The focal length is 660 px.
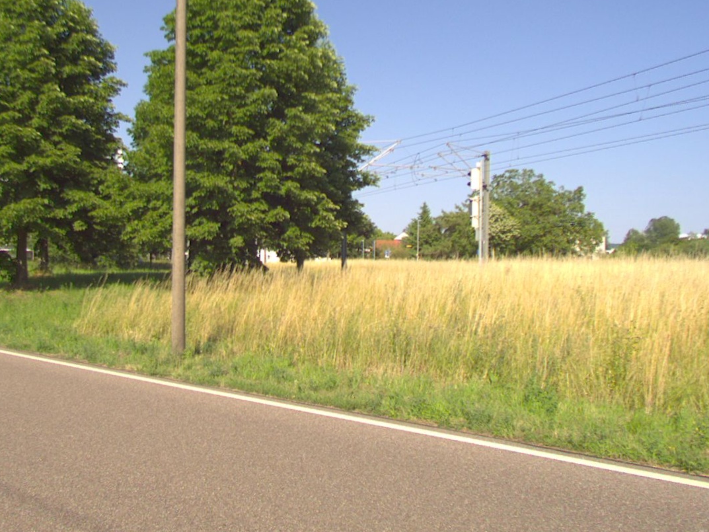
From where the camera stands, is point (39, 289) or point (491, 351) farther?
point (39, 289)

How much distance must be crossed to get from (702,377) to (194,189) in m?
13.6

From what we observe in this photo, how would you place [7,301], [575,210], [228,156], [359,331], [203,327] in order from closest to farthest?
[359,331] → [203,327] → [228,156] → [7,301] → [575,210]

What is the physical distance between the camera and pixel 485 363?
7.85 metres

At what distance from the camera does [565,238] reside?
233ft

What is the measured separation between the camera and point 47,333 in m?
12.6

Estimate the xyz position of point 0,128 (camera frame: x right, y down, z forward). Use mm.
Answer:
(-10484, -3980, 18178)

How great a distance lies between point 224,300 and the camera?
12660 mm

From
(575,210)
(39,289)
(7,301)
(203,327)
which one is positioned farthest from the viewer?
(575,210)

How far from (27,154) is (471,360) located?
53.5 feet

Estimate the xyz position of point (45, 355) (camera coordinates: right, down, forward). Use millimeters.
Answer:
(-4980, 1431, 10076)

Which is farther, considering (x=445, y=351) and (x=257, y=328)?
(x=257, y=328)

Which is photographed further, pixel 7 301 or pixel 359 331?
pixel 7 301

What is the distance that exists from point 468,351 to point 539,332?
3.99 feet

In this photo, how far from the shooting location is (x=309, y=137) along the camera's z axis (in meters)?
18.4

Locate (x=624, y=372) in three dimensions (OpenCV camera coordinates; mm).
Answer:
(2618, 1017, 7085)

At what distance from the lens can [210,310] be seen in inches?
482

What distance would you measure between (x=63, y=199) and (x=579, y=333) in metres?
17.1

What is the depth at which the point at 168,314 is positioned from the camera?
1136cm

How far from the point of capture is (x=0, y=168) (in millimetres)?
18015

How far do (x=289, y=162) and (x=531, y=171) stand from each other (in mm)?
63299

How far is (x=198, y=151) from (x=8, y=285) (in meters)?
8.47

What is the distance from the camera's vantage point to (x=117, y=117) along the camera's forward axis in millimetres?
21351
